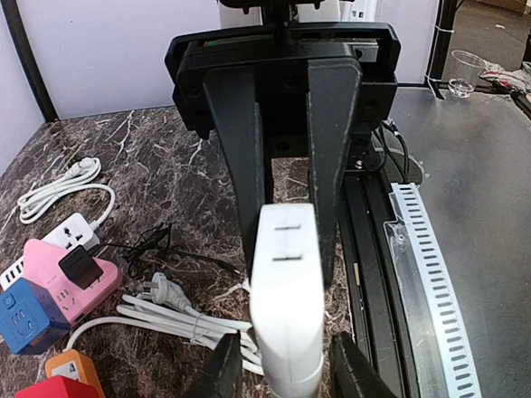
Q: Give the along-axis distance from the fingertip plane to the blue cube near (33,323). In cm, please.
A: 7.0
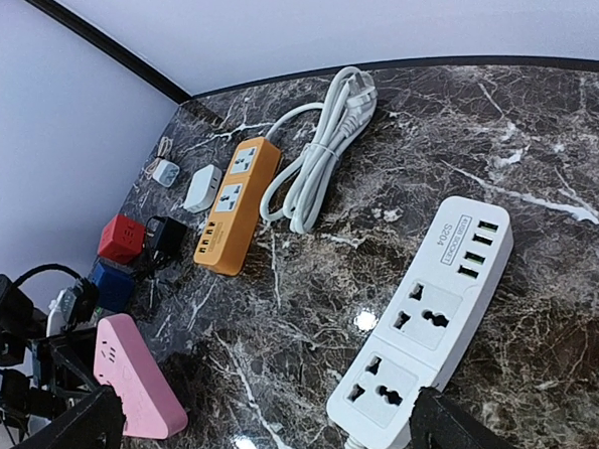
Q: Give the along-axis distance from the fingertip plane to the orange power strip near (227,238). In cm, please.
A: 25.2
